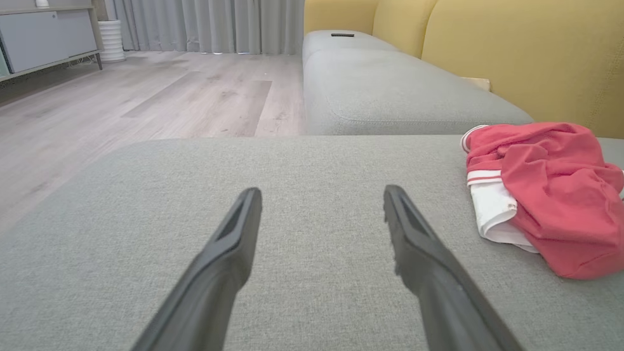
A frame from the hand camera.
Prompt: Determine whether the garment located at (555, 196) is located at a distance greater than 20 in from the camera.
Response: No.

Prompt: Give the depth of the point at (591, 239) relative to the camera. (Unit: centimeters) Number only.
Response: 22.9

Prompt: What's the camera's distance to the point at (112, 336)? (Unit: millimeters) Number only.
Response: 211

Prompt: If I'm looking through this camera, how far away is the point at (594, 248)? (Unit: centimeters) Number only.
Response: 23.5

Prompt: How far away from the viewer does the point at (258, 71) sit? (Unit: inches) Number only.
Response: 111.6

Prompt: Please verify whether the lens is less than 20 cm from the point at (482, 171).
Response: No.

